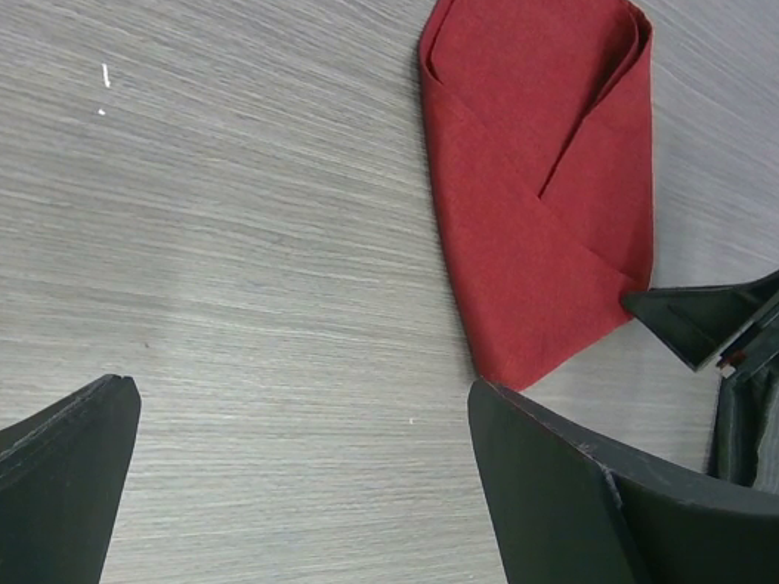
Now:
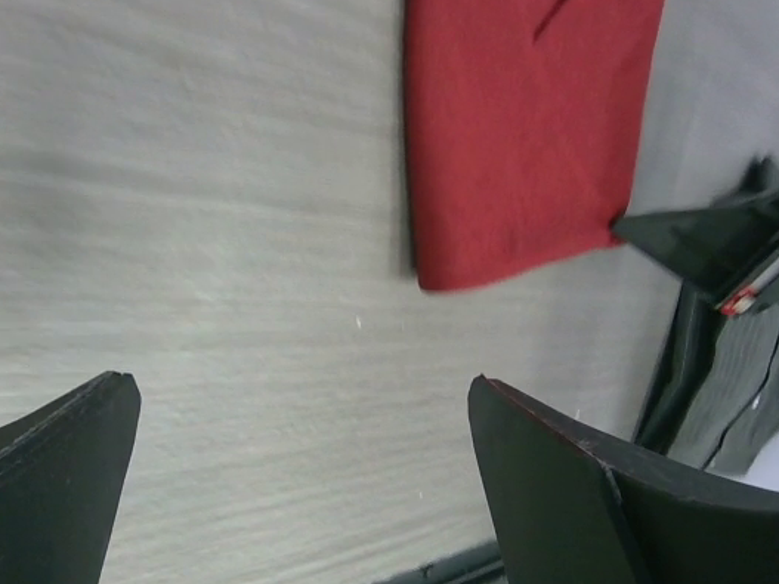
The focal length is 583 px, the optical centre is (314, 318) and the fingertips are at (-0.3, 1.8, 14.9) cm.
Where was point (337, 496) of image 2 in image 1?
[397, 567]
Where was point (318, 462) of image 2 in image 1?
[380, 535]
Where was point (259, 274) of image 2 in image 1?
[331, 381]
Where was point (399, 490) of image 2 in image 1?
[452, 568]
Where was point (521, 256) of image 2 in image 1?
[556, 347]
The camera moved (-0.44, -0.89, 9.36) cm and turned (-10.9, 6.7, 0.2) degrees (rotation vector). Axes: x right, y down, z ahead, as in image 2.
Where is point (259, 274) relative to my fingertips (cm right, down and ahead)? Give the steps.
In image 1: (331, 381)
Lens distortion: small
Without the rotation = (331, 381) rotated by (10.9, -6.7, -0.2) degrees = (263, 270)
Shift in x = 263 - 259 = 4 px, too small to triangulate
Depth ≈ 26.5 cm
Right of the camera = (x - centre x) × depth / focal length = (259 - 314) × 26.5 / 583 = -2.5 cm
Down from the camera = (y - centre y) × depth / focal length = (274 - 318) × 26.5 / 583 = -2.0 cm
Offset = (right, down, depth) - fingertips = (-2.5, -2.0, 26.5) - (-0.3, 1.8, 14.9) = (-2.2, -3.8, 11.6) cm
If I closed now, would that point be between the fingertips? no
